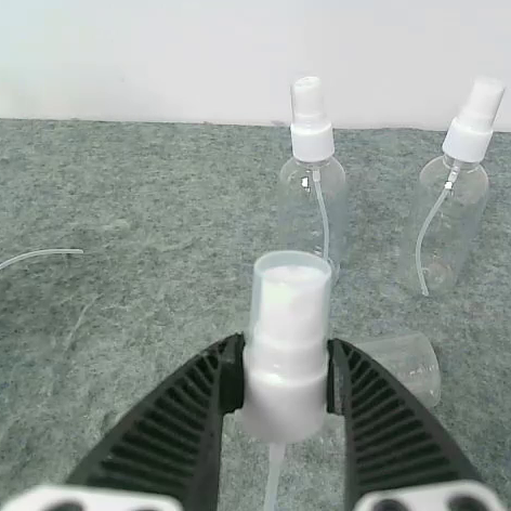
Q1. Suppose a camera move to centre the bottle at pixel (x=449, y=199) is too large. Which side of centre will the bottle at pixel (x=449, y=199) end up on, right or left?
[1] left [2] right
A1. [1]

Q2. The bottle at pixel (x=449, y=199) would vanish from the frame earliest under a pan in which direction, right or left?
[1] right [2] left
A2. [2]

